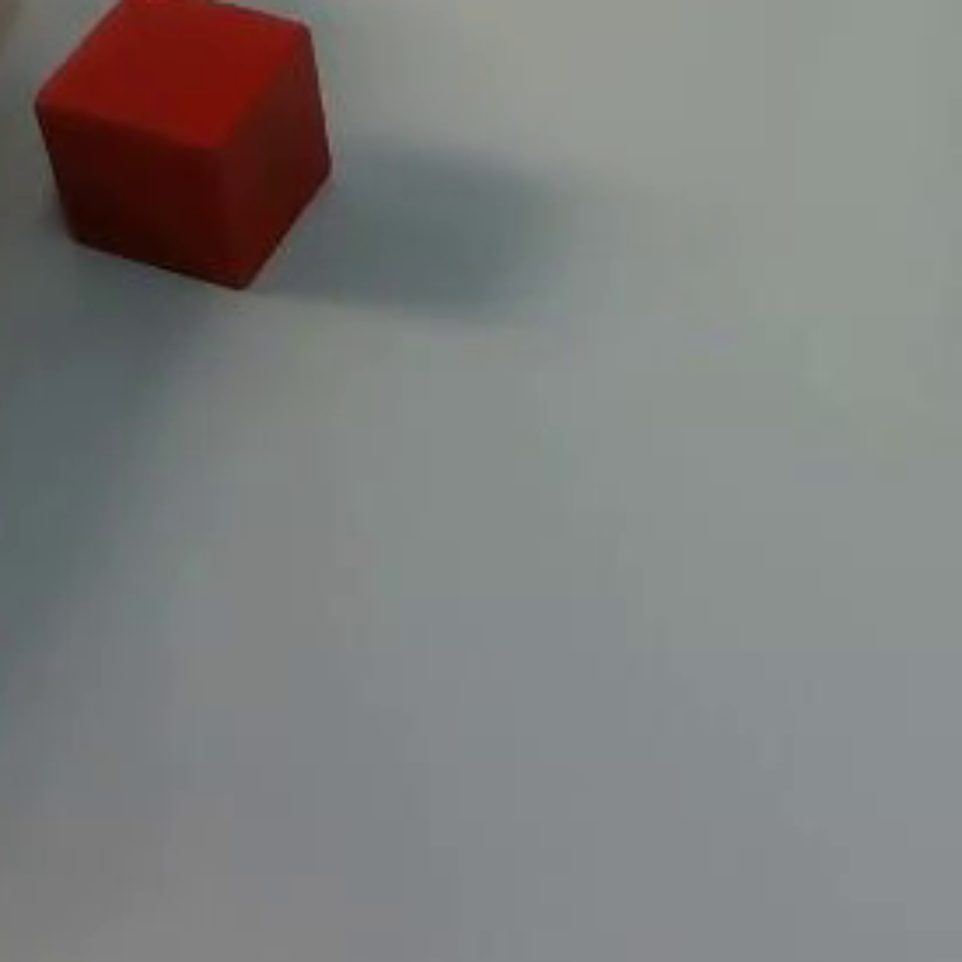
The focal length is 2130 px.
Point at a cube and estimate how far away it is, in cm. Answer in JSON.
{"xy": [180, 117], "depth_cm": 49.7}
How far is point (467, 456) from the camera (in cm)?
49.6
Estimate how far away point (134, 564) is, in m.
0.473
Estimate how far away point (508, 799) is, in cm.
43.4
